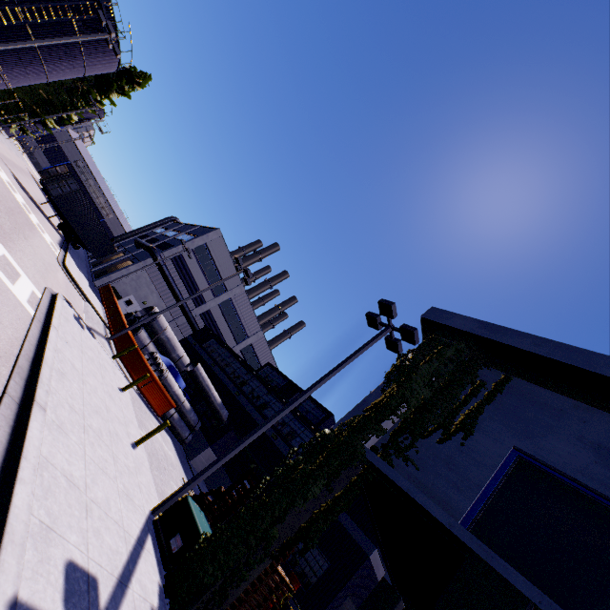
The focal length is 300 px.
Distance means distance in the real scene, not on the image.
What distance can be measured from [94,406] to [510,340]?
39.9ft

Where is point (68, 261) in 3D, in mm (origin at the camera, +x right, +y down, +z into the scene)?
(-16890, -3093, 21750)

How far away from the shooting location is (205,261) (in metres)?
39.0

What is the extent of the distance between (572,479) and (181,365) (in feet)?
88.9

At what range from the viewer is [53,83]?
34.3 m

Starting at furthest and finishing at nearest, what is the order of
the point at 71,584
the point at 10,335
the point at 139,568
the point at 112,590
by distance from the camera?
the point at 10,335 → the point at 139,568 → the point at 112,590 → the point at 71,584

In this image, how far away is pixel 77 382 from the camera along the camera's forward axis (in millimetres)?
8695

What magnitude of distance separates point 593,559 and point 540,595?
1.54 meters

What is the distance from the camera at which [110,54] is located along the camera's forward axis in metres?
27.2

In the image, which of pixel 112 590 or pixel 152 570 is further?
pixel 152 570

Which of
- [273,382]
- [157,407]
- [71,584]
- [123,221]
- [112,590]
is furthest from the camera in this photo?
[123,221]

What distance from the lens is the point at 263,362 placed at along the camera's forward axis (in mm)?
48125

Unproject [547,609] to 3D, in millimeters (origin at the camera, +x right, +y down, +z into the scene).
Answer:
(3759, 4719, 4727)

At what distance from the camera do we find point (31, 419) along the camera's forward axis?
528 centimetres

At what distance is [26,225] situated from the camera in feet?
55.5

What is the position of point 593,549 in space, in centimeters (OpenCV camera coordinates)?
(529, 448, 559)

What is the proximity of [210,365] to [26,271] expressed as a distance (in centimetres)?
2010

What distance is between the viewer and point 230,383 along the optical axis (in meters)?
27.0

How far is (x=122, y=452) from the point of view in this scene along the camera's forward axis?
8797mm

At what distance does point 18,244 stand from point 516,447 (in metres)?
19.0

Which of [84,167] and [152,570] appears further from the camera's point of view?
[84,167]

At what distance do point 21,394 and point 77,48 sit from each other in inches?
1286

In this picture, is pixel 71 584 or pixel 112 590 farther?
pixel 112 590
